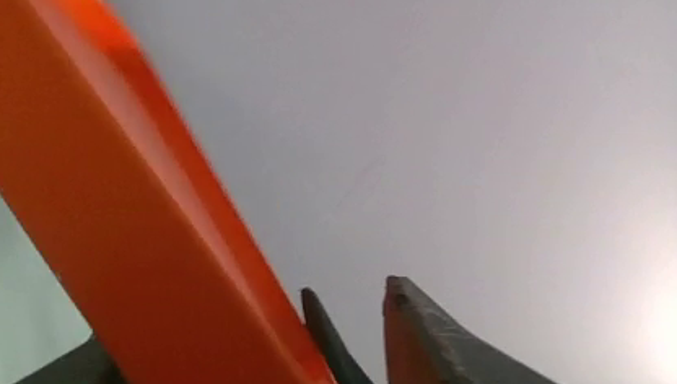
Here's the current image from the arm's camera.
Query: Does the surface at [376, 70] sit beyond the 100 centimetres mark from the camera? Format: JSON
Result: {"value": false}
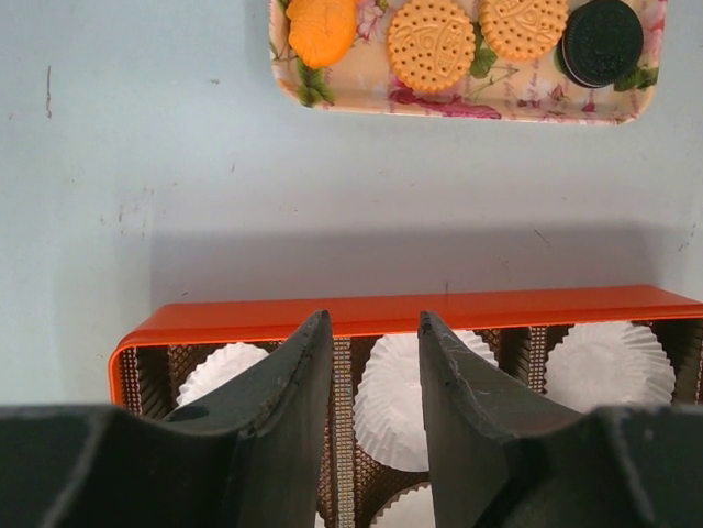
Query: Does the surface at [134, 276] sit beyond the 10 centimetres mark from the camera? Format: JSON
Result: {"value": true}
